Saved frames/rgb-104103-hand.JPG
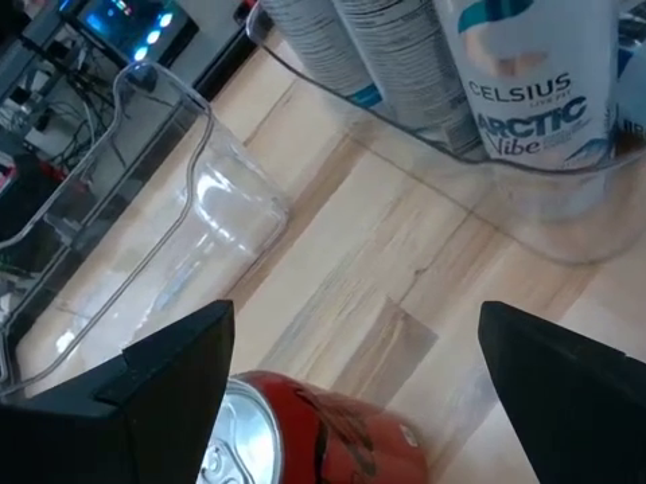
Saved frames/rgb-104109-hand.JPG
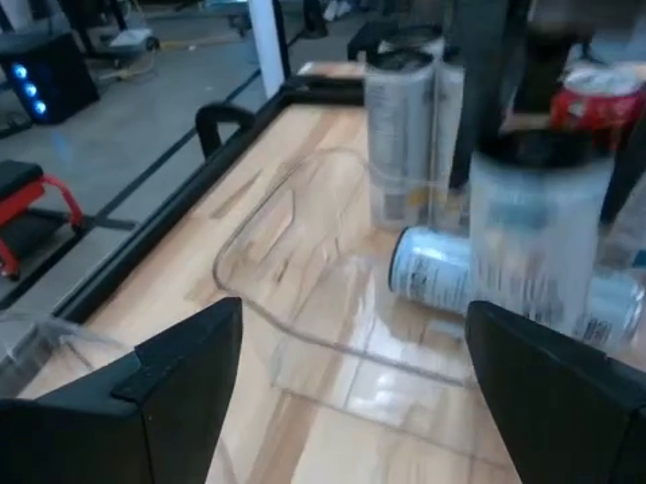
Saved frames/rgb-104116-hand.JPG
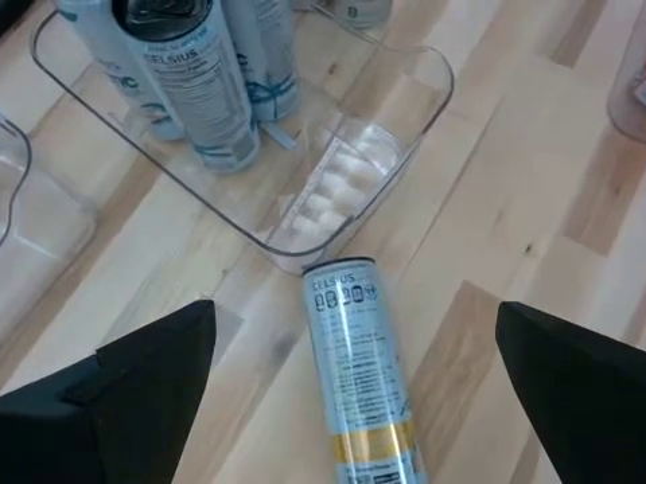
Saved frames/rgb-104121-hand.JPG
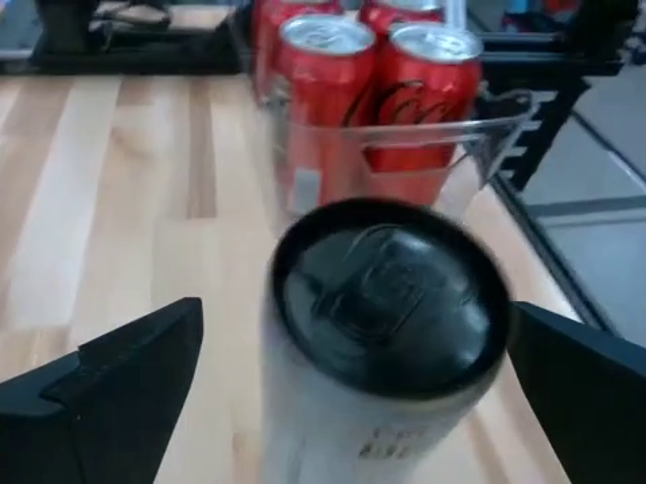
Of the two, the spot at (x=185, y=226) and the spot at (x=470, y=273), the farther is the spot at (x=185, y=226).
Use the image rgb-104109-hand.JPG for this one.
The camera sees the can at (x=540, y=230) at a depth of 17.9 cm.
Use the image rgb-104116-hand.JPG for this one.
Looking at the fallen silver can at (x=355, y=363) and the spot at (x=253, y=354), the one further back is the spot at (x=253, y=354).
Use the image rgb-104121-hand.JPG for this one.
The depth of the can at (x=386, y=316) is 9.8 cm.
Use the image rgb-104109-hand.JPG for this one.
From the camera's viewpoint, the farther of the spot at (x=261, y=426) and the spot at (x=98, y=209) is the spot at (x=98, y=209).
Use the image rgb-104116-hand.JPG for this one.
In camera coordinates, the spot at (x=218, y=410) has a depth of 32.2 cm.
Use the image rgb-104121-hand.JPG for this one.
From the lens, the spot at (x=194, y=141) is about 37.8 cm away.
